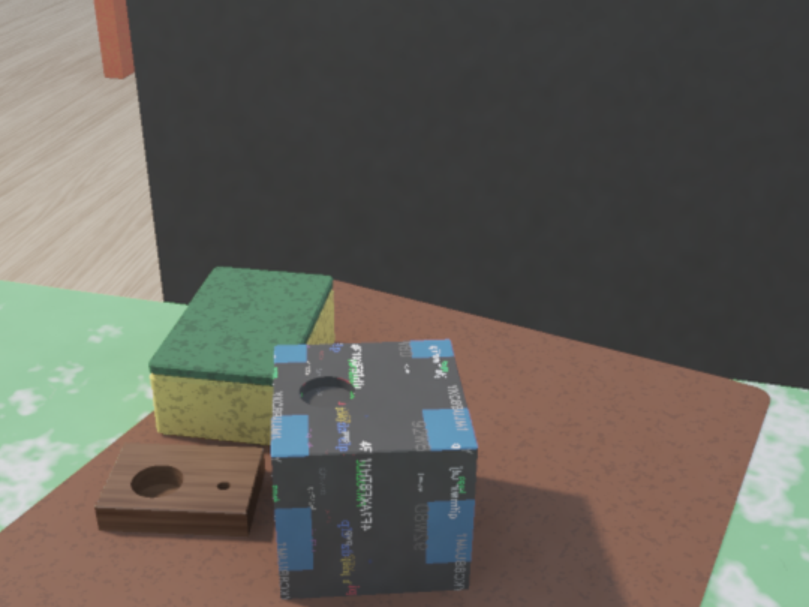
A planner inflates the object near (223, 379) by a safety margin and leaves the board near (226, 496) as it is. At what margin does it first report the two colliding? ~1.6 cm
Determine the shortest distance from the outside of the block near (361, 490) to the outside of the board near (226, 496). ~0.8 cm
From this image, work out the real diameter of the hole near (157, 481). ~2.1 cm
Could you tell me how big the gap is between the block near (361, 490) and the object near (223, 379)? ~1.9 cm
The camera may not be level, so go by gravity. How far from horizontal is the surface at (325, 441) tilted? ~0°
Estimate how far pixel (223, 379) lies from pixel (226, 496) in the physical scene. ~5.7 cm
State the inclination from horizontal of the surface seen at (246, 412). ~90°
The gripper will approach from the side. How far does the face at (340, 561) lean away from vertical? ~0°
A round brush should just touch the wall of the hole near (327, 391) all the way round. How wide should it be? ~2.1 cm
